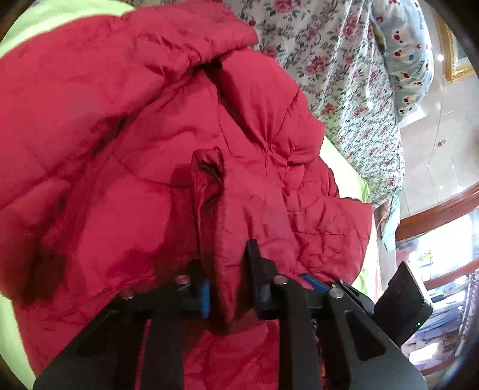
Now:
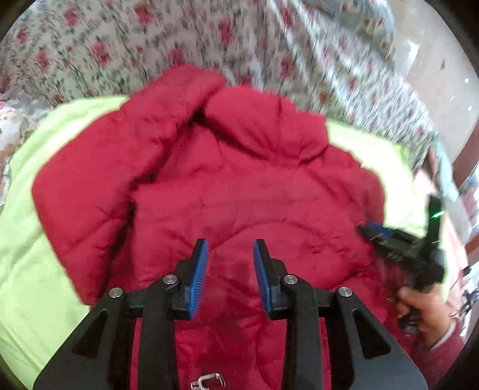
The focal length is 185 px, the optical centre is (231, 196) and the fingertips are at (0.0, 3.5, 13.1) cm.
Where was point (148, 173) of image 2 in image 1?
[130, 111]
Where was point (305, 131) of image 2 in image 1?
[307, 134]
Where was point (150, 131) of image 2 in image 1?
[154, 55]
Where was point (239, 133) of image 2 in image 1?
[246, 105]
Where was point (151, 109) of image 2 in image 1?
[163, 30]
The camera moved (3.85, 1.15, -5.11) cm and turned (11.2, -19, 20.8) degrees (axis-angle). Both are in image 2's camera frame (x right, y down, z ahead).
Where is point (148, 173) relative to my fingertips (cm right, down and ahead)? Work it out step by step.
Match in image 1: (130, 111)
Lens distortion: too large to triangulate
Depth by eye ≈ 15.8 cm
Right of the camera ≈ -7.6 cm
Down from the camera ≈ -2.1 cm
Offset = (right, down, depth) − fingertips = (-7.6, -2.1, 15.8) − (0.0, 3.5, 13.1) = (-7.6, -5.6, 2.7) cm
Would closing now pinch that exact spot? no
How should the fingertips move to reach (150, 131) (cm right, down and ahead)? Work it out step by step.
Match in image 1: (154, 55)
Lens distortion: too large to triangulate
Depth by eye ≈ 17.3 cm
Right of the camera ≈ -8.4 cm
Down from the camera ≈ -6.8 cm
Offset = (right, down, depth) − fingertips = (-8.4, -6.8, 17.3) − (0.0, 3.5, 13.1) = (-8.4, -10.3, 4.2) cm
Would closing now pinch that exact spot? no
